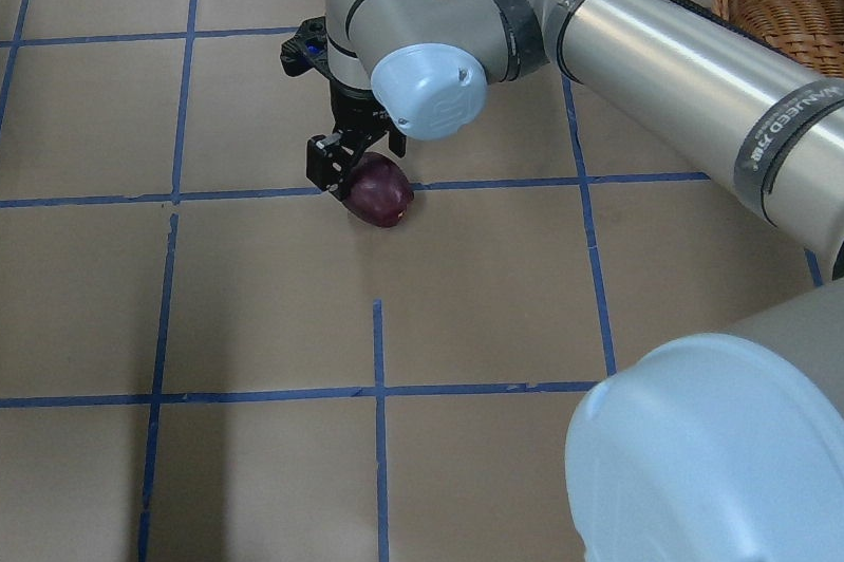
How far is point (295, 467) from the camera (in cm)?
76.0
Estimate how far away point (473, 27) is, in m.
0.536
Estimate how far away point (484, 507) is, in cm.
73.4
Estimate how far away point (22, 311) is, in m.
0.842
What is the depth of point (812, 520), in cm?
19.7
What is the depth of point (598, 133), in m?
0.900
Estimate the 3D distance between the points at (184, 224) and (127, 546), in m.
0.347
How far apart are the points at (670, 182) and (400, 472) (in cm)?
45.5
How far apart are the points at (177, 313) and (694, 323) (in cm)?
56.9
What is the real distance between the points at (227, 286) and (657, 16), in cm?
55.3
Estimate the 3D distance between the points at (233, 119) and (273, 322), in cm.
27.3
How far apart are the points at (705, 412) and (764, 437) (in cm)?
1.6
